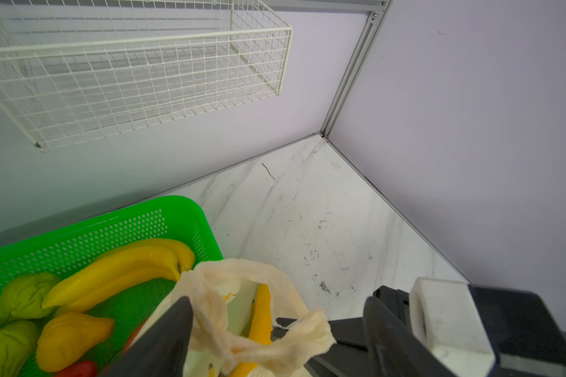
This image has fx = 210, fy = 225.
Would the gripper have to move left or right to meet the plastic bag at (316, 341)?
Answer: right
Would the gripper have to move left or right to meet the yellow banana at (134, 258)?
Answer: left
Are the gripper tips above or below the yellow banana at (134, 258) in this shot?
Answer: below
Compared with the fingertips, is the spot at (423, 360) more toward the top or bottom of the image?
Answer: bottom
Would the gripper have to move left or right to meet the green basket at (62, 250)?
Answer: left
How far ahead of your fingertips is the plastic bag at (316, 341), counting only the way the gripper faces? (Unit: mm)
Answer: 16
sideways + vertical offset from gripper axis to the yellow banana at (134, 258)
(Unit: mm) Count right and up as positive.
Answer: [-245, -177]
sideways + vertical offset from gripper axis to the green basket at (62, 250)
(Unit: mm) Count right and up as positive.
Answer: [-354, -156]
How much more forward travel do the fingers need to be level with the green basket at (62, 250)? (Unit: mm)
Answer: 213
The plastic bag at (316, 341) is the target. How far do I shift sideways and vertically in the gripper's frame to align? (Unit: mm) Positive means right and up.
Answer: [23, -51]
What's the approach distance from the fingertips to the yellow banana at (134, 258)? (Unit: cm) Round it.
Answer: 22
